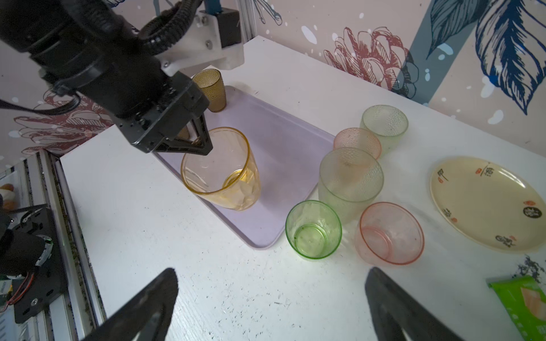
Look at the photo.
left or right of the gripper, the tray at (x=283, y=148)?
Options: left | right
right
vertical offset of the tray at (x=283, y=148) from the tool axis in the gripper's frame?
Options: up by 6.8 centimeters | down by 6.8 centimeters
down by 6.8 centimeters
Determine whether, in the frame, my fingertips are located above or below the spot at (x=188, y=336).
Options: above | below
above
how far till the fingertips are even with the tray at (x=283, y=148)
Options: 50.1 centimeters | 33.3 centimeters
33.3 centimeters
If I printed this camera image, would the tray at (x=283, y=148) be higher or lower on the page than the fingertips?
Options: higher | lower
higher
